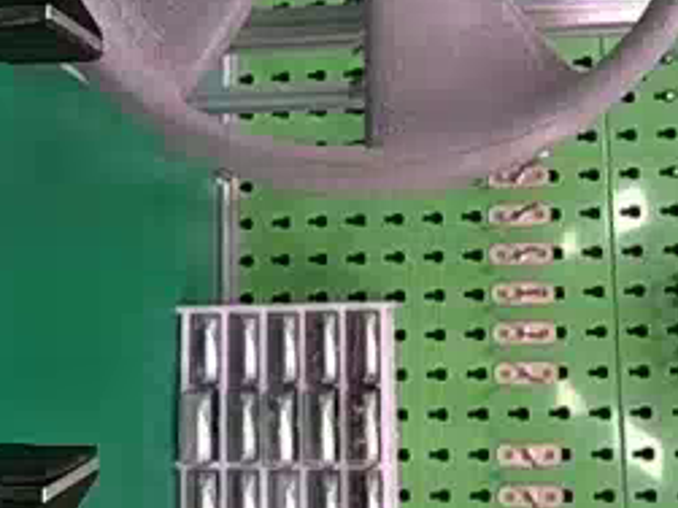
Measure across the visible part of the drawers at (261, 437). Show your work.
Actual size ≈ 21.8 cm
Opposite edges: (176, 437), (393, 437)
Apparent size = 393 − 176 = 217 px
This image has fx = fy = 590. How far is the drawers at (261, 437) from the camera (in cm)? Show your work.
Distance = focal length × actual size ÷ apparent size = 590 × 21.8 ÷ 217 = 59.3 cm
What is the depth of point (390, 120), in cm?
22.6
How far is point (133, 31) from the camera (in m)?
0.221
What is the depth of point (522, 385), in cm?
71.9
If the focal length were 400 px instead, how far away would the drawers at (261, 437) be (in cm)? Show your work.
Distance = focal length × actual size ÷ apparent size = 400 × 21.8 ÷ 217 = 40.2 cm
